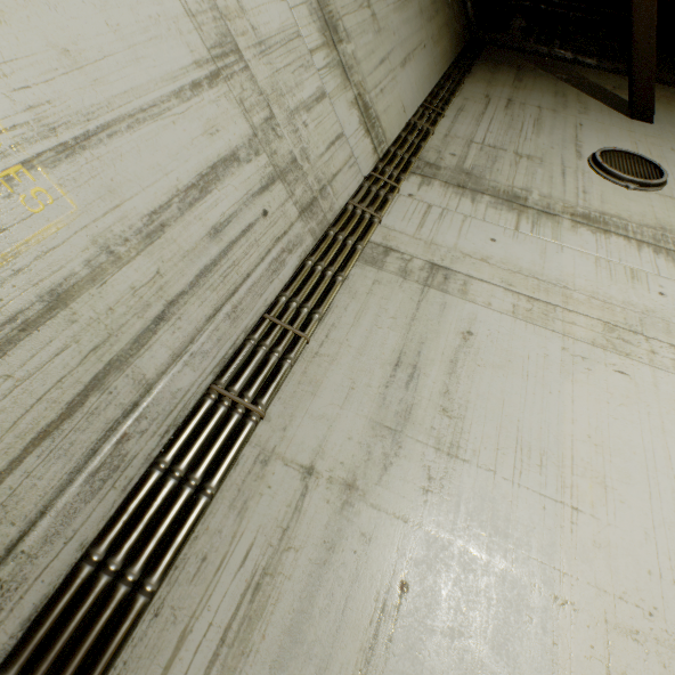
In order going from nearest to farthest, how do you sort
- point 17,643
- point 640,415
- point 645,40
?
point 17,643, point 640,415, point 645,40

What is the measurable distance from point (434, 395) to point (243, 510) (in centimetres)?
121

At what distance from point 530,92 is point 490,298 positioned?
4.83 meters

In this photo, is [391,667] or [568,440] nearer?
[391,667]

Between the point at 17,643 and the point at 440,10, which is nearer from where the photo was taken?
the point at 17,643

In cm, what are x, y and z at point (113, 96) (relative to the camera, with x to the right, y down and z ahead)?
(-105, -113, 167)

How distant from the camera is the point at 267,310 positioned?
2.32 m

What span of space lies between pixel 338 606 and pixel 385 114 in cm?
431

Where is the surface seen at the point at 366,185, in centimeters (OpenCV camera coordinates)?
(26, -140, 332)

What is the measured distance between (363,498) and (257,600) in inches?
23.9

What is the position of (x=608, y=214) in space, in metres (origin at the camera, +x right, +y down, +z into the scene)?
(2.67, -1.21, 3.62)

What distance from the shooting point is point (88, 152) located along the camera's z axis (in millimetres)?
1572

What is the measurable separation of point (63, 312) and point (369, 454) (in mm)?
1543

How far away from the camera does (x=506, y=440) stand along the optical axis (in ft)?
6.74

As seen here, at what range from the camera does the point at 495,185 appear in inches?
148

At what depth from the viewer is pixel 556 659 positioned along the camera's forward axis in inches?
59.2

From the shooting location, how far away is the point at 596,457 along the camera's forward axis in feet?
6.72

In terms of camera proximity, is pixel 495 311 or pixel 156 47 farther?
pixel 495 311

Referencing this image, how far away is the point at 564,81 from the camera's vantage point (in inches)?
239

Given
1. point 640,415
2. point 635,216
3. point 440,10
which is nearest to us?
point 640,415

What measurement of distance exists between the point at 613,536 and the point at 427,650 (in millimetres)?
1079

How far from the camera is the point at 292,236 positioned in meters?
2.63

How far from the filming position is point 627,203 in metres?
3.80
